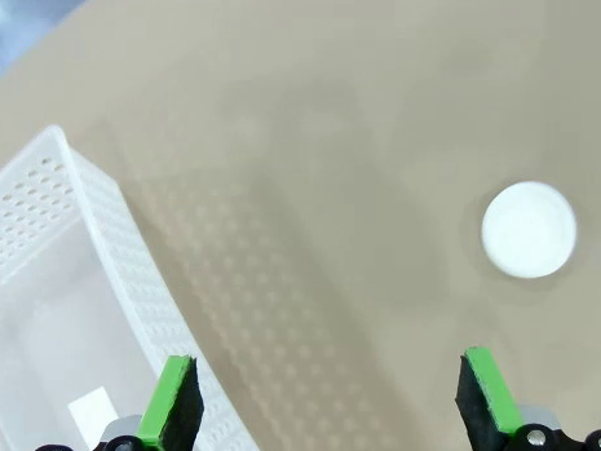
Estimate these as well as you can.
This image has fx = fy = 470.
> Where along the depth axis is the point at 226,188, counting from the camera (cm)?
27.8 cm
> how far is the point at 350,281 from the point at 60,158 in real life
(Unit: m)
0.177 m
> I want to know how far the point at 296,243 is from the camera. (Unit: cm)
26.7 cm
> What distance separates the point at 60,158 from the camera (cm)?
23.5 cm
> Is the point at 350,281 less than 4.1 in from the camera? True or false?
False
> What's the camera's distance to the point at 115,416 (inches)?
10.5 in
